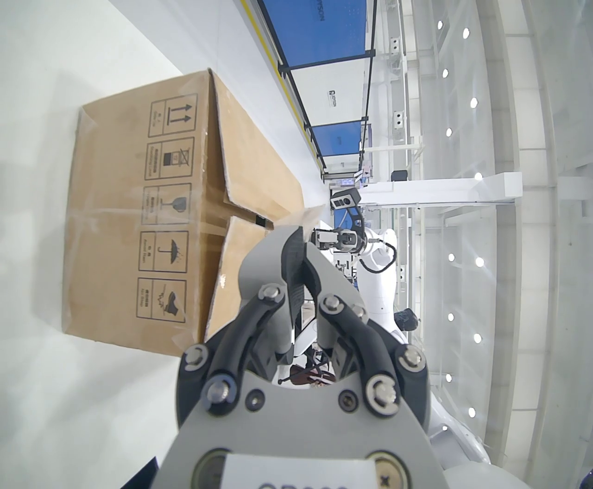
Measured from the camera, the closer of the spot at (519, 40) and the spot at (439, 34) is the spot at (519, 40).
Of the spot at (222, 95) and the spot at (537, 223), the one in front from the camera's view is the spot at (222, 95).
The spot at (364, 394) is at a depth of six centimetres.
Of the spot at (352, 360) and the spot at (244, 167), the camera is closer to the spot at (352, 360).
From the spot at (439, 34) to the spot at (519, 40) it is two hundred nineteen centimetres.
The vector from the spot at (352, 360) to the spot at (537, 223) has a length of five hundred sixty-seven centimetres.
